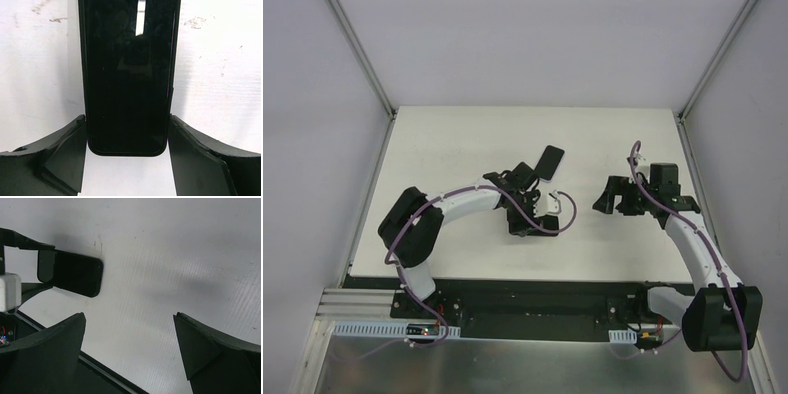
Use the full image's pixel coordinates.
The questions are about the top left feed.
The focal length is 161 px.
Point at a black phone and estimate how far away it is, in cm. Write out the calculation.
Position in the image: (127, 73)
Endpoints: (84, 78), (171, 78)
Span in pixels = 171 - 84 = 87 px
Real span ≈ 7.0 cm
Distance from the camera = focal length × real span / span in pixels = 161 × 7.0 / 87 = 13.0 cm
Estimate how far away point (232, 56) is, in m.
0.141
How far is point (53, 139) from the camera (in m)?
0.088
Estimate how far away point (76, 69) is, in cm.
15.2
